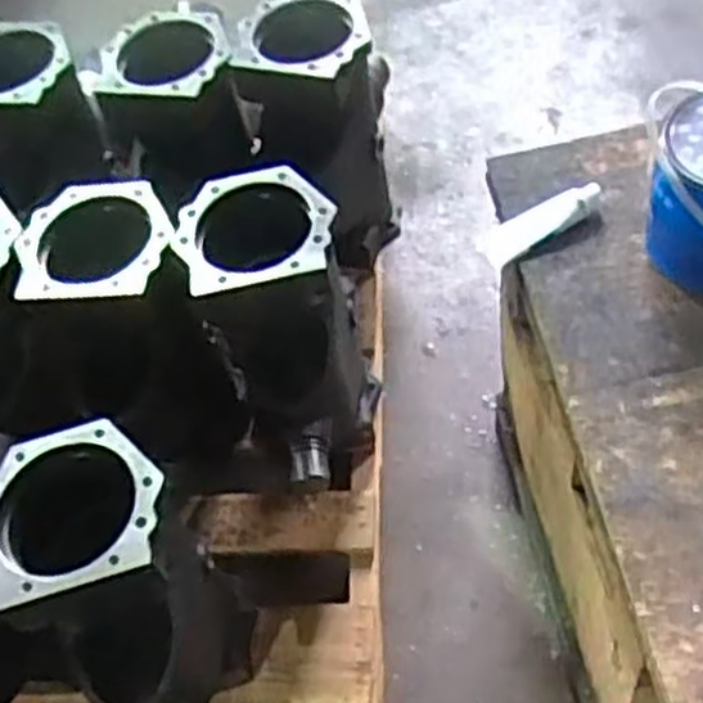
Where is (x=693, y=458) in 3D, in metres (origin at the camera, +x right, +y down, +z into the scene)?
(0.332, 0.104, 0.919)

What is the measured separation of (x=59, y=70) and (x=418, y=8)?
3.534 feet

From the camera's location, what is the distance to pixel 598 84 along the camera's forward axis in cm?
190.2

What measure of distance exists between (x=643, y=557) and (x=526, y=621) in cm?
50.9

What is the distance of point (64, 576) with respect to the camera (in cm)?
93.6

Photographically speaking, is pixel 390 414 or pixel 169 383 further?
pixel 390 414

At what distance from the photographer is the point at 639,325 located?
1002mm

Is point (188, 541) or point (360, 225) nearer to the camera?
point (188, 541)

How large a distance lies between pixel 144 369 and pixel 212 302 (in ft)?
0.90

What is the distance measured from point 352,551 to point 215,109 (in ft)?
2.18

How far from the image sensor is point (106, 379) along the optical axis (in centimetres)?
136.5

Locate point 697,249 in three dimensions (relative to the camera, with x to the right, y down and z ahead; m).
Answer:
(0.339, -0.100, 0.928)

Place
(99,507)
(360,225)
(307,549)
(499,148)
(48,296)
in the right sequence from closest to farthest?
1. (99,507)
2. (48,296)
3. (307,549)
4. (360,225)
5. (499,148)

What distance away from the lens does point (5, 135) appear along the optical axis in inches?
58.38

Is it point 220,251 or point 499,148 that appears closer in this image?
point 220,251

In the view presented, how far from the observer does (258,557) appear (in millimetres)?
1331

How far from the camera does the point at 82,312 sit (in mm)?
1296

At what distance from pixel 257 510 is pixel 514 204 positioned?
1.876ft

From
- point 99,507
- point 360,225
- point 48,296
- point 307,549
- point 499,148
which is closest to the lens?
point 99,507

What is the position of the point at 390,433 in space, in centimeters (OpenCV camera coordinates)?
(6.3, 13.4, 156.6)

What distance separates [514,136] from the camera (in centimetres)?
189.9

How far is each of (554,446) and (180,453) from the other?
579mm

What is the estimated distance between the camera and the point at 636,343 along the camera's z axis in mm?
986
